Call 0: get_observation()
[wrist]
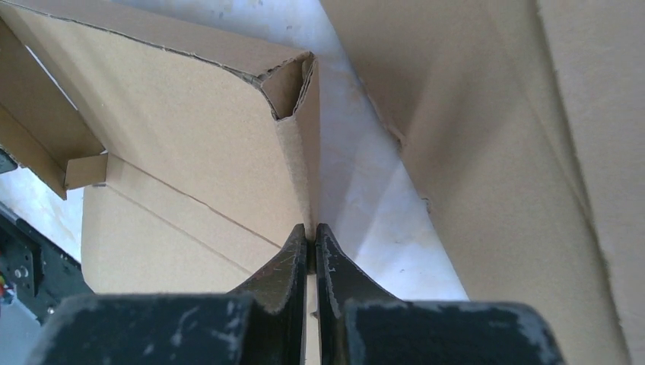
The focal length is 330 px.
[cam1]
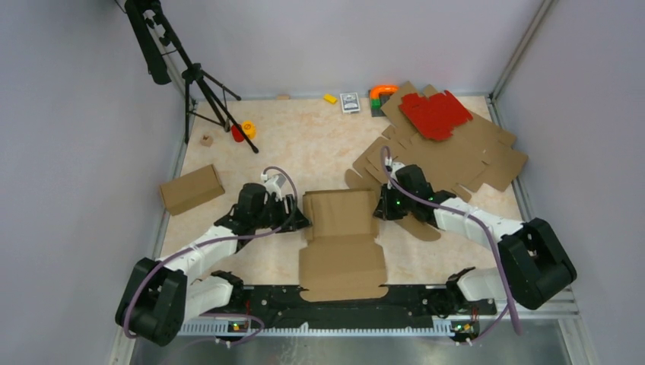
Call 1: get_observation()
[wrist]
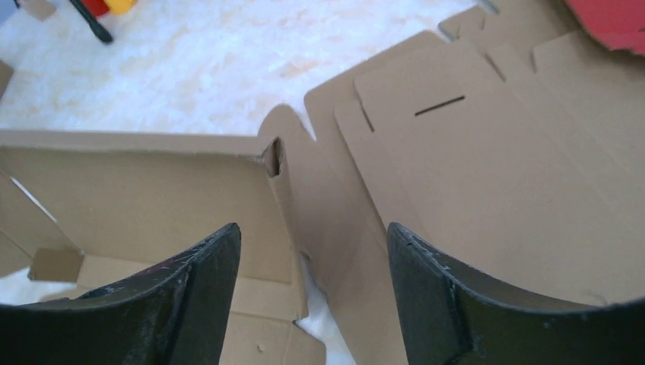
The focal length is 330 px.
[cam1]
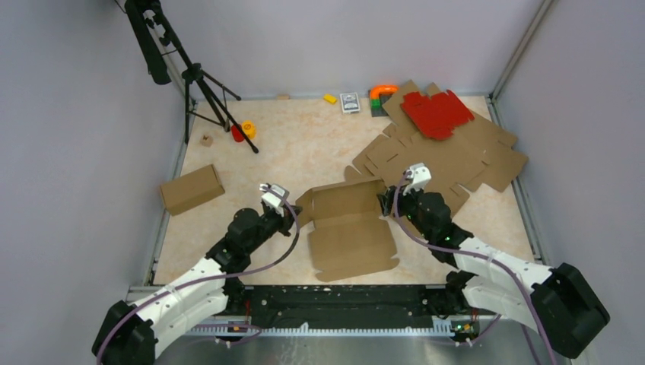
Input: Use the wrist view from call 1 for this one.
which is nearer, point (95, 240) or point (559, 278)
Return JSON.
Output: {"estimate": "point (559, 278)"}
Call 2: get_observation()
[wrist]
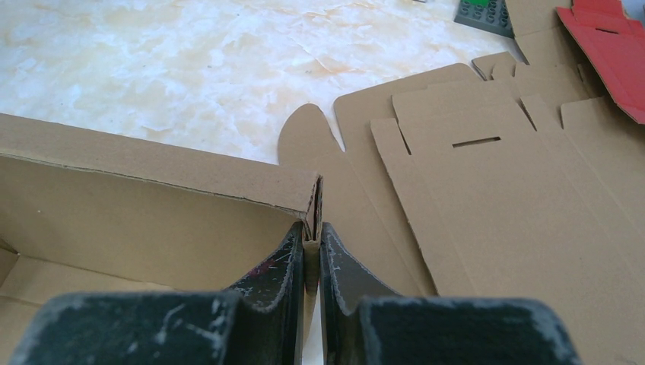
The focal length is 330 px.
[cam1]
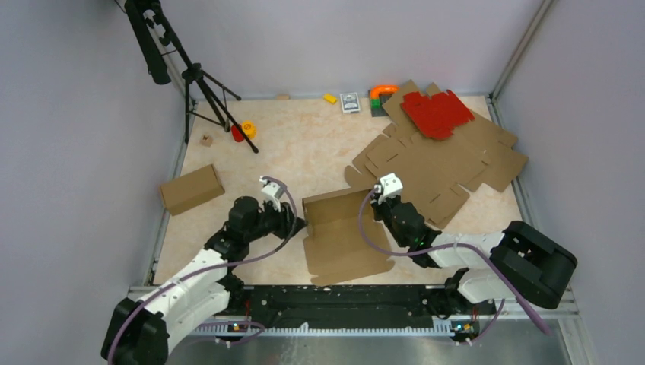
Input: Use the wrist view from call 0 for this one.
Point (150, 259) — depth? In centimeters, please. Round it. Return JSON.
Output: {"estimate_cm": 27}
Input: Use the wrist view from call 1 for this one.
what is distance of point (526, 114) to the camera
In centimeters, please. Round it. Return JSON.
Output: {"estimate_cm": 29}
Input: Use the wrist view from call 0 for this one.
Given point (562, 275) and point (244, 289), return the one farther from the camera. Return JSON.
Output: {"estimate": "point (562, 275)"}
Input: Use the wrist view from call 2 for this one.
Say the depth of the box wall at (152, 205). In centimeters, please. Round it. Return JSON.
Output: {"estimate_cm": 16}
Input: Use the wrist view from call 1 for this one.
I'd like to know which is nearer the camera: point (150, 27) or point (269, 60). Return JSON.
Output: {"estimate": "point (269, 60)"}
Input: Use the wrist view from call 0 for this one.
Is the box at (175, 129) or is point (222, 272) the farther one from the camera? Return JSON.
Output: {"estimate": "point (222, 272)"}
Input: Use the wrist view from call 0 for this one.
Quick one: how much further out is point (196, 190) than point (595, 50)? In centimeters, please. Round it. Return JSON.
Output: {"estimate_cm": 10}
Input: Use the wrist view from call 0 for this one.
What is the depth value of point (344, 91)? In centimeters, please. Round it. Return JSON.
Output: {"estimate_cm": 17}
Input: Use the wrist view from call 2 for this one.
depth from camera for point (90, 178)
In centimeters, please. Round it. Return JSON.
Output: {"estimate_cm": 14}
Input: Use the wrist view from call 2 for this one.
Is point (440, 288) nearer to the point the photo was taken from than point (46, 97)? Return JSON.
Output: {"estimate": true}
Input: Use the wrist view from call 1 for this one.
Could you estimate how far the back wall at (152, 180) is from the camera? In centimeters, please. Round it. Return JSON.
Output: {"estimate_cm": 20}
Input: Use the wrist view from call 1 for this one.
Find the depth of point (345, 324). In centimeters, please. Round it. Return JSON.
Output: {"estimate_cm": 24}
